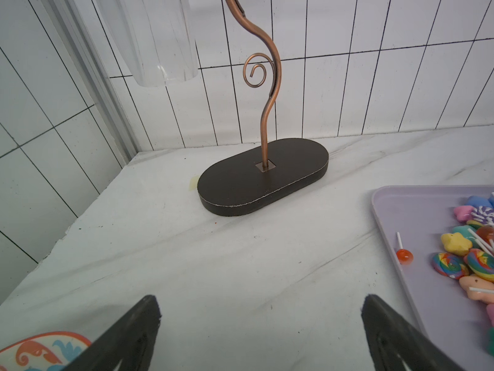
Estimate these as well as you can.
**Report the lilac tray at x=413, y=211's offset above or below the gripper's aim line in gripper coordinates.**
down 0.047 m

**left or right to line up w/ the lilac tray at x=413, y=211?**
right

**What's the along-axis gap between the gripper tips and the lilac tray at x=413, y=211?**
0.143 m

